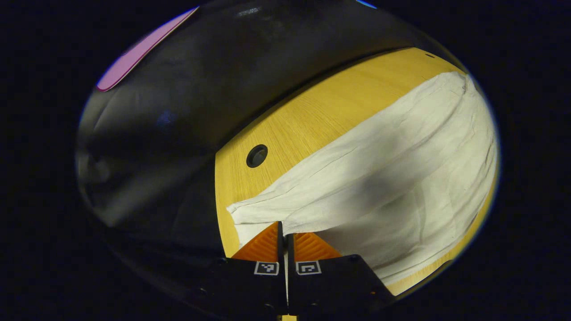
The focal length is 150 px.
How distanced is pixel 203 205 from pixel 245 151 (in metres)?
0.296

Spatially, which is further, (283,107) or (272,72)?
(283,107)

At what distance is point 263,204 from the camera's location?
0.630 feet

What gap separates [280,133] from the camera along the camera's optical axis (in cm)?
30.1

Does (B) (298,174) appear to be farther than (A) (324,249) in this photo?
Yes

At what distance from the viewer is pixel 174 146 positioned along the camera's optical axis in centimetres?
29.3

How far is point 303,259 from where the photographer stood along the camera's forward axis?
75mm

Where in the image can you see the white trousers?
[379,179]

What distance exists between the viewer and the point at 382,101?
205mm

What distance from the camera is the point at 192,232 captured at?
410 mm

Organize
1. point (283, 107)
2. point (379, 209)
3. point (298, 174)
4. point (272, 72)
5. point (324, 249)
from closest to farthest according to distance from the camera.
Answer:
point (324, 249), point (379, 209), point (298, 174), point (272, 72), point (283, 107)

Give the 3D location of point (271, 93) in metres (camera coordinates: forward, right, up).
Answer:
(0.311, -0.034, 0.195)

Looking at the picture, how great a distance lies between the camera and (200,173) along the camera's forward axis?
39.6cm

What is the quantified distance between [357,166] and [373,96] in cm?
20.1

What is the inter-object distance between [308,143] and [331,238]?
7.19 inches

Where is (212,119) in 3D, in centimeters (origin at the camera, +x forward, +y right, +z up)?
(29.9, -17.5, 12.1)

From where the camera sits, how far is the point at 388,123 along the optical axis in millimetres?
152

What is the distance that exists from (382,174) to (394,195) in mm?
31
